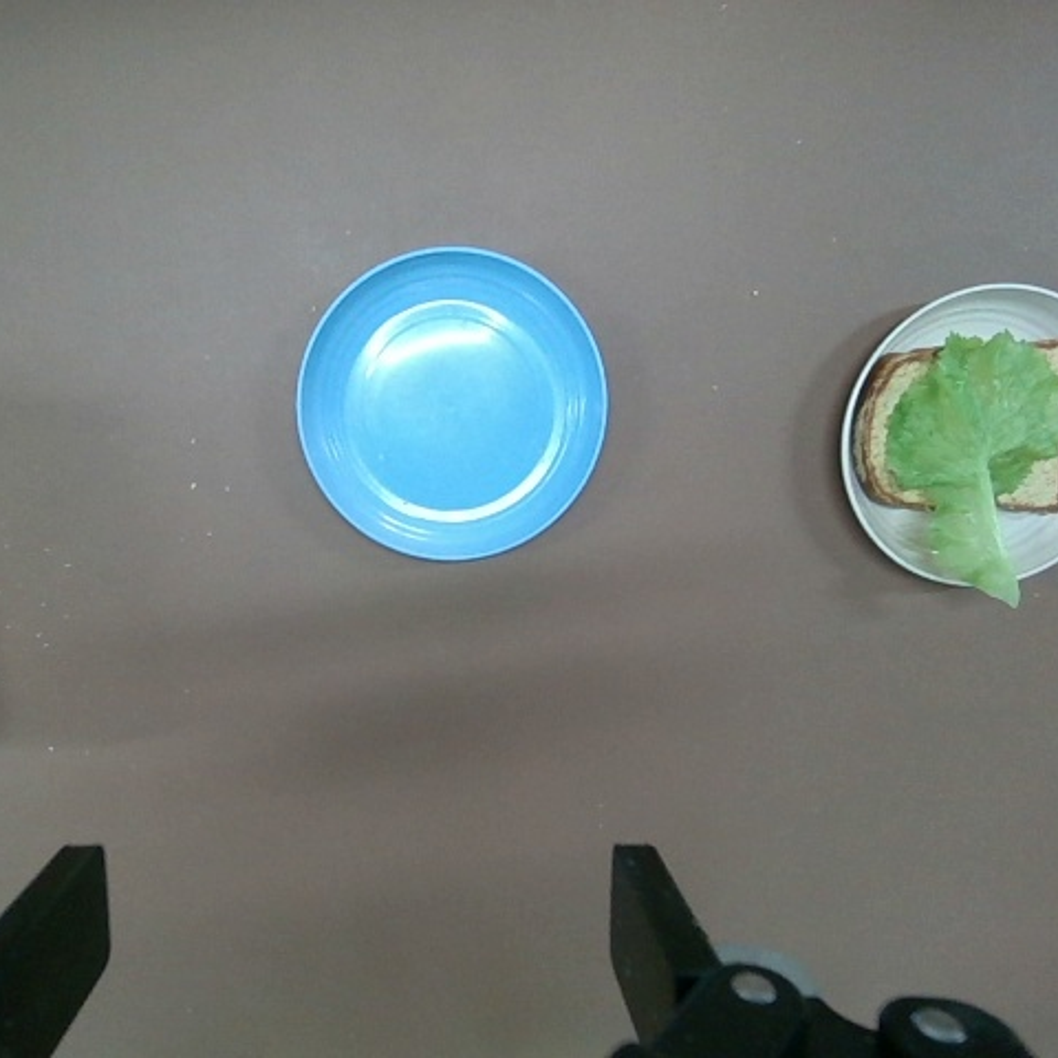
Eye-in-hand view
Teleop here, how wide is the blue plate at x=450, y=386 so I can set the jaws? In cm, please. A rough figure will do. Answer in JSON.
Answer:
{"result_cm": 20}
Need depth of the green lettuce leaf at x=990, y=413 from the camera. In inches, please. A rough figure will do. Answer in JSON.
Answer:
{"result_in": 21}
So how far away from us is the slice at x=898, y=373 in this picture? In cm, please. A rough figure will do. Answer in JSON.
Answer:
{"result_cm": 55}
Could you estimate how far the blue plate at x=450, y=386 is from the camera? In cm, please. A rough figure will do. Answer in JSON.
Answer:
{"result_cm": 56}
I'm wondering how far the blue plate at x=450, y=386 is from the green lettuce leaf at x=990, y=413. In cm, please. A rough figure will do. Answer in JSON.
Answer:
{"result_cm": 34}
